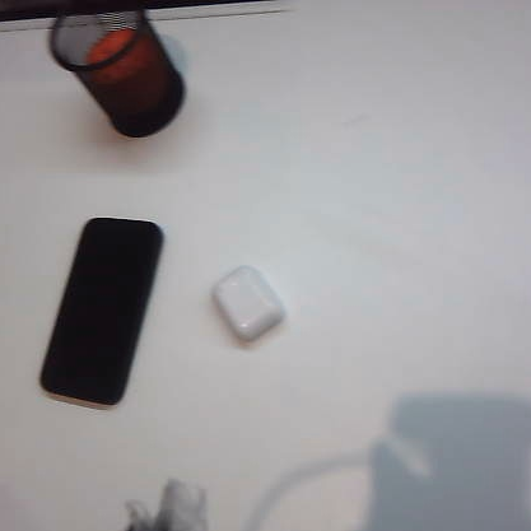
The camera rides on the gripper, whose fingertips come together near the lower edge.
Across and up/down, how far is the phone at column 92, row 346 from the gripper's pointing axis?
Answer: Left by 0.094 m; down by 0.205 m.
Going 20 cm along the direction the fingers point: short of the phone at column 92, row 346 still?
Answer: Yes.
